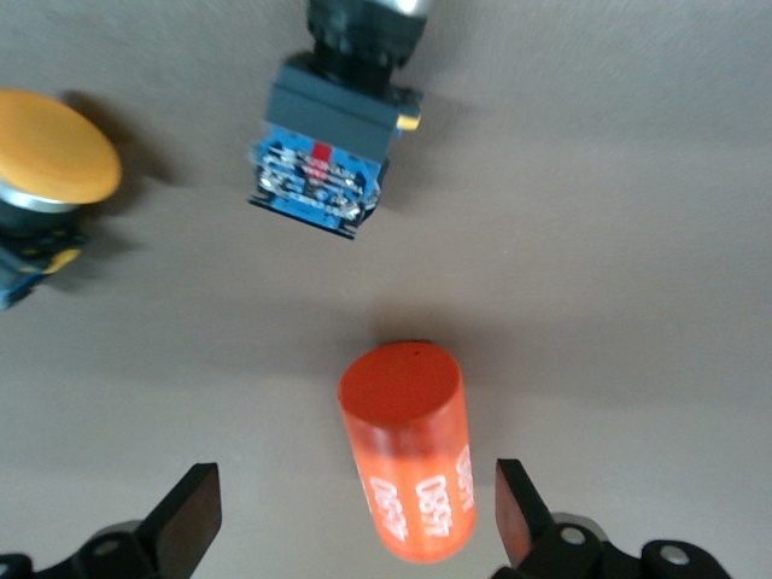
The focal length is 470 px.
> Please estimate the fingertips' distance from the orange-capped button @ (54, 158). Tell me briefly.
13.8 cm from the fingertips.
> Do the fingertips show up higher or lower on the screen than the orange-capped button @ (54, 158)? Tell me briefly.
In the camera image, the fingertips appear lower than the orange-capped button @ (54, 158).
